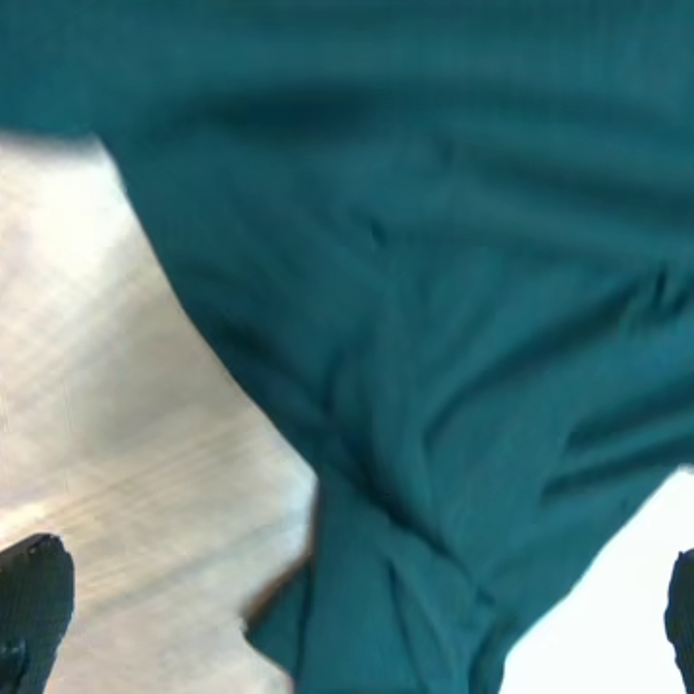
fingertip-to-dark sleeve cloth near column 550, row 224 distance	278mm
